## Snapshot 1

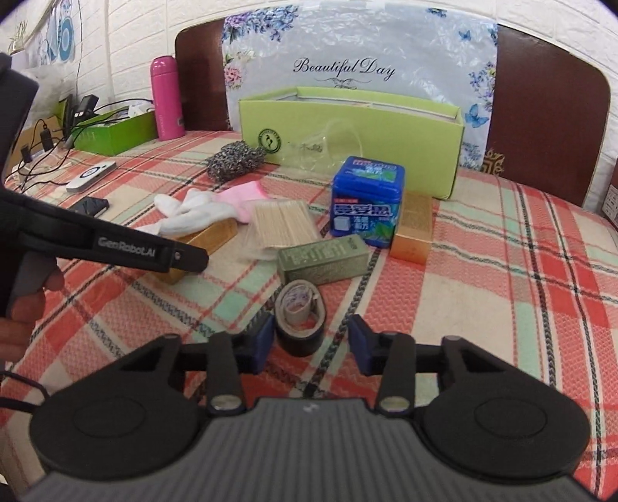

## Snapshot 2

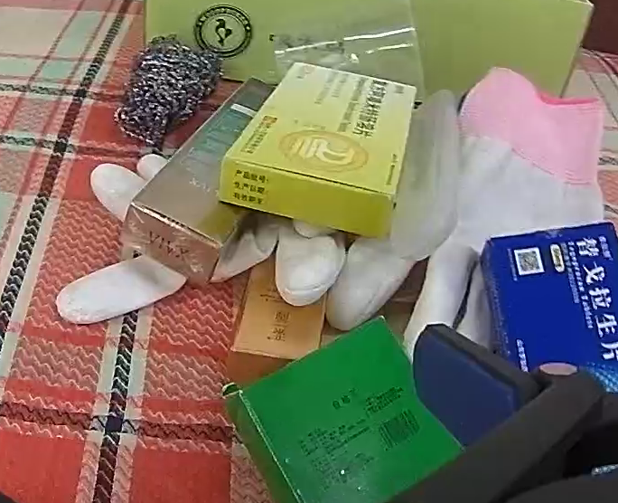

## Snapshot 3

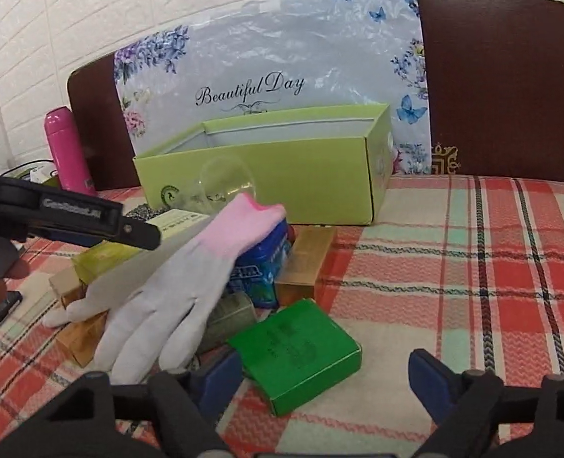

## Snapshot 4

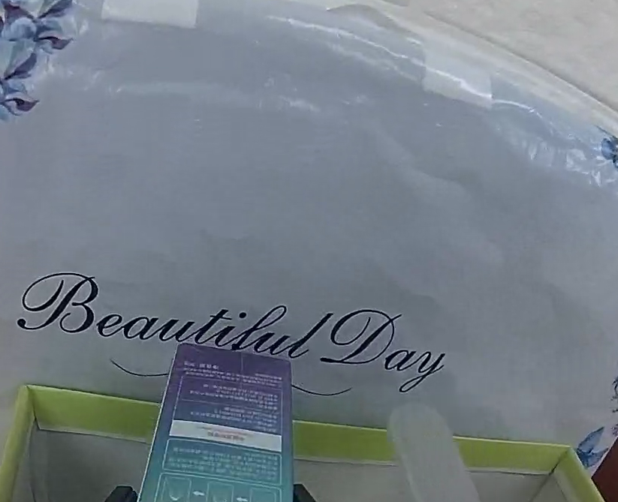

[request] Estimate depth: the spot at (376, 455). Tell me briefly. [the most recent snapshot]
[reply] Roughly 0.241 metres.
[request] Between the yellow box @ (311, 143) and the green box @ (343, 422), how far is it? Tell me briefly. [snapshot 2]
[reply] Close to 0.115 metres.
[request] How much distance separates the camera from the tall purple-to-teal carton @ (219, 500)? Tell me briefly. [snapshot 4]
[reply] Maybe 0.116 metres.
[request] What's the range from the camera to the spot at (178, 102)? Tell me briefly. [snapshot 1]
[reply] Roughly 0.527 metres.
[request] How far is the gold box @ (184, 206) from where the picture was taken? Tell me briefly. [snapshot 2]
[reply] Depth: 0.250 metres.
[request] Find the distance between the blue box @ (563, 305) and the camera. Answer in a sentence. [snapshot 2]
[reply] It's roughly 0.241 metres from the lens.
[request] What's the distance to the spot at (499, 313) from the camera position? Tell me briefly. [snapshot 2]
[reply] Roughly 0.243 metres from the viewpoint.
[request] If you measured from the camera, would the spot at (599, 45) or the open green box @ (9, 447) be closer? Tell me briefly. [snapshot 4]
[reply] The open green box @ (9, 447).
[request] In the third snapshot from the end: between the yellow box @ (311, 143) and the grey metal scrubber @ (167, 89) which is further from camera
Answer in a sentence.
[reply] I'd go with the grey metal scrubber.
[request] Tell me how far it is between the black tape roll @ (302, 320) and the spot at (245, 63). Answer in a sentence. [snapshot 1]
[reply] I get 0.503 metres.
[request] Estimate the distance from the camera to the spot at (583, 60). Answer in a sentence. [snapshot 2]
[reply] I'd estimate 0.530 metres.
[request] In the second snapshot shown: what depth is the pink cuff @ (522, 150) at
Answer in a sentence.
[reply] Its depth is about 0.296 metres.
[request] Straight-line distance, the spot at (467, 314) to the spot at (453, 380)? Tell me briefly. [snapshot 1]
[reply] Approximately 0.135 metres.
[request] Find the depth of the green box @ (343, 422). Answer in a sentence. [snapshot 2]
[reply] It's 0.207 metres away.
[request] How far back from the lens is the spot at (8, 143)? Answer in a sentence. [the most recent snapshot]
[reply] It's roughly 0.161 metres from the lens.
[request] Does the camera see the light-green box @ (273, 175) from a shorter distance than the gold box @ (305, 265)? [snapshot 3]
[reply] no
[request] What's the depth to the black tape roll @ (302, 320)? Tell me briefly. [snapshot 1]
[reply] Maybe 0.143 metres.
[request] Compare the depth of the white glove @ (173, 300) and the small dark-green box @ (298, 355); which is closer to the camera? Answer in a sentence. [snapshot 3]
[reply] The small dark-green box is in front.
